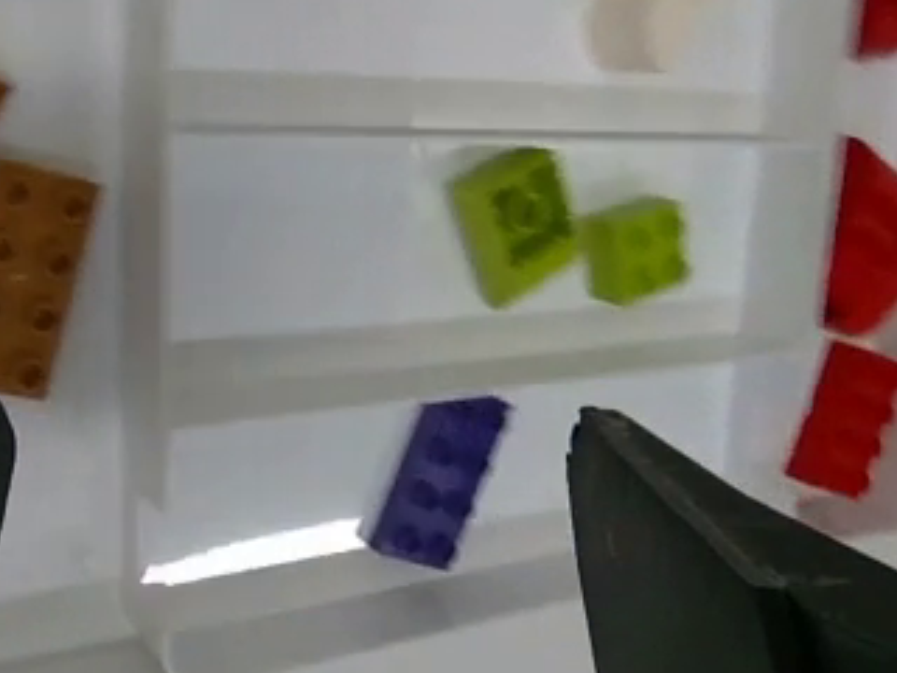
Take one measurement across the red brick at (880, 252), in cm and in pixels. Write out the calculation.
True span ~ 6.9 cm
Edge pixels: (870, 332), (891, 168)
Span in the image = sqrt((891 - 870)**2 + (332 - 168)**2) = 165 px
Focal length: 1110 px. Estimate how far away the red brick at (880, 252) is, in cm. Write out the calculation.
Depth = focal length * true span / span in the image = 1110 * 6.9 / 165 = 46.4 cm
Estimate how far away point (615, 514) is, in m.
0.123
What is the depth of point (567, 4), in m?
0.377
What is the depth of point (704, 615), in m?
0.094
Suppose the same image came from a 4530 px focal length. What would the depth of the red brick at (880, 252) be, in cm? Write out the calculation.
Depth = focal length * true span / span in the image = 4530 * 6.9 / 165 = 189.4 cm
